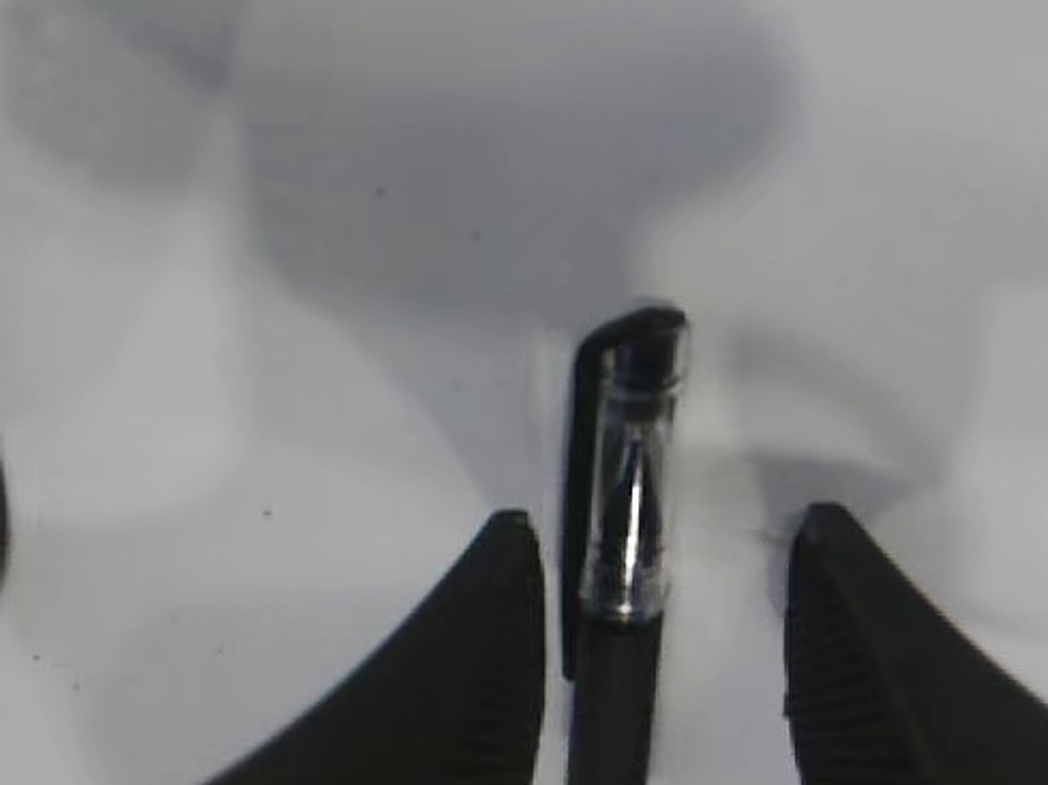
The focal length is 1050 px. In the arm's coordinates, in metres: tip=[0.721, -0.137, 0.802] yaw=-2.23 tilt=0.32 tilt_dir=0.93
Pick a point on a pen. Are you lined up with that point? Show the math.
Pen: pixel (616, 575)
Spot straight below the gripper: (656, 537)
Error right in the picture ≈ -0.004 m
Error up in the picture ≈ -0.004 m
Picture right, in the arm's axes = (cos(yaw), sin(yaw)) = (cos(-2.23), sin(-2.23)) = (-0.612, -0.790)
Picture up, in the arm's axes = (-sin(yaw), cos(yaw)) = (0.790, -0.612)
Move = error right × picture right + error up × picture up = -0.004 × (-0.612, -0.790) + (-0.004) × (0.790, -0.612) = (-0.001, 0.006) m
Target = tip + move = (0.721, -0.137) + (-0.001, 0.006) = (0.720, -0.131) m
Length of the move = √((-0.001)² + 0.006²) = 0.006 m
Lined up (within 0.02 m)? 0.006 < 0.02, so yes
